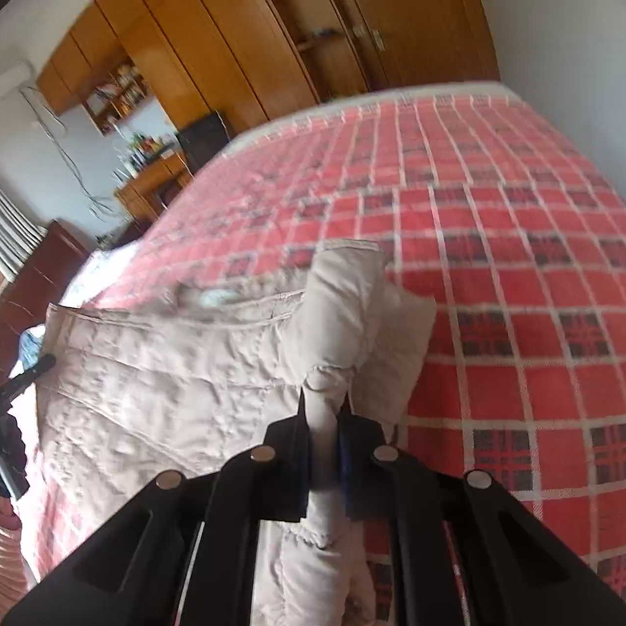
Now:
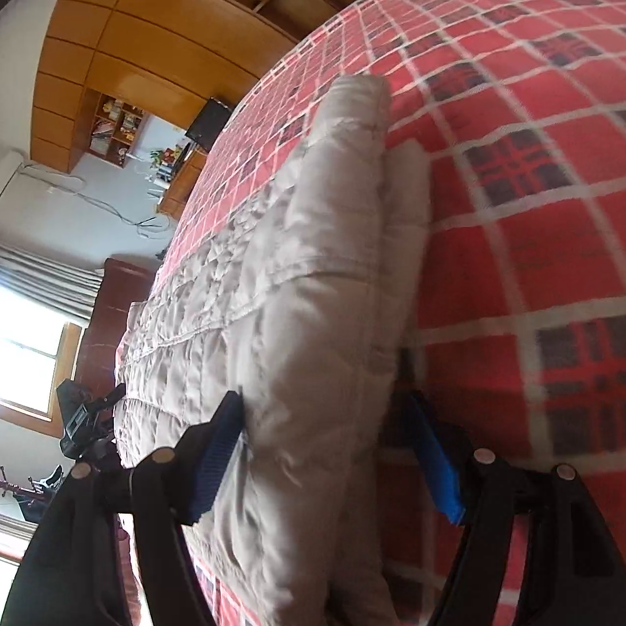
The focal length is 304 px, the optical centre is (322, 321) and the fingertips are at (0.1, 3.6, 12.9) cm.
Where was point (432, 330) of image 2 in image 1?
[414, 417]
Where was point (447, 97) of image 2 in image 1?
[456, 260]
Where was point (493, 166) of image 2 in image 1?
[471, 330]
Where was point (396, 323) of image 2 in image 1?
[402, 408]
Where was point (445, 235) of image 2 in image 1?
[433, 365]
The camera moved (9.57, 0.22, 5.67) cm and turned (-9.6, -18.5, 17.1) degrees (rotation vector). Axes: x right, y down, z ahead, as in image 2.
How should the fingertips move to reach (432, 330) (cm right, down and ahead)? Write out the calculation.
In image 1: (414, 417)
Lens distortion: too large to triangulate
Depth ≈ 12.0 cm
Right of the camera ≈ 4.5 cm
Down from the camera ≈ 0.4 cm
From the fingertips = (right, down, depth) - fingertips = (4.5, 0.4, 12.0) - (0.1, 3.6, 12.9) = (4.4, -3.2, -0.9) cm
Is that point where the fingertips would close? no
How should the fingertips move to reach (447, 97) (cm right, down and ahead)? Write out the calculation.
In image 1: (456, 260)
Lens distortion: too large to triangulate
Depth ≈ 15.0 cm
Right of the camera ≈ 8.4 cm
Down from the camera ≈ -15.1 cm
From the fingertips = (right, down, depth) - fingertips = (8.4, -15.1, 15.0) - (0.1, 3.6, 12.9) = (8.3, -18.7, 2.1) cm
Is that point where the fingertips would close? no
